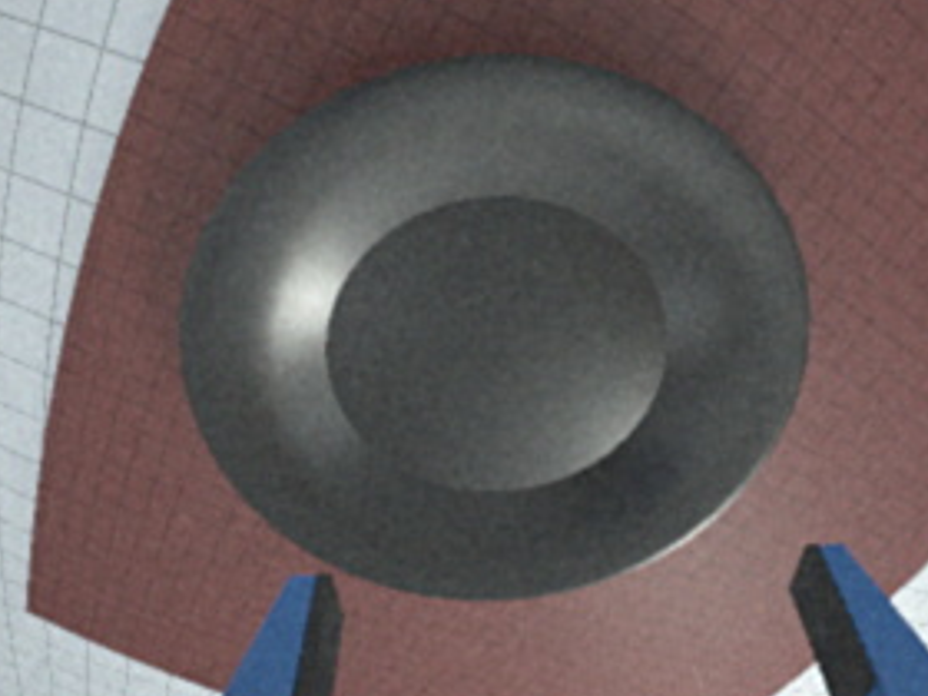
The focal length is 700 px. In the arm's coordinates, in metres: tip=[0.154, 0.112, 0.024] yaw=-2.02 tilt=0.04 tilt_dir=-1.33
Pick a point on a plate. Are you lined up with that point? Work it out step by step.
Plate: at (495, 326)
Where the gripper would land: (520, 293)
Error right in the picture ≈ -0.007 m
Error up in the picture ≈ -0.009 m
Picture right, in the arm's axes = (cos(yaw), sin(yaw)) = (cos(-2.02), sin(-2.02)) = (-0.434, -0.901)
Picture up, in the arm's axes = (-sin(yaw), cos(yaw)) = (0.901, -0.434)
Move = error right × picture right + error up × picture up = -0.007 × (-0.434, -0.901) + (-0.009) × (0.901, -0.434) = (-0.005, 0.010) m
New position = tip + move = (0.154, 0.112) + (-0.005, 0.010) = (0.149, 0.122) m
Distance to move = √((-0.005)² + 0.010²) = 0.011 m
Lined up (within 0.02 m)? 0.011 < 0.02, so yes
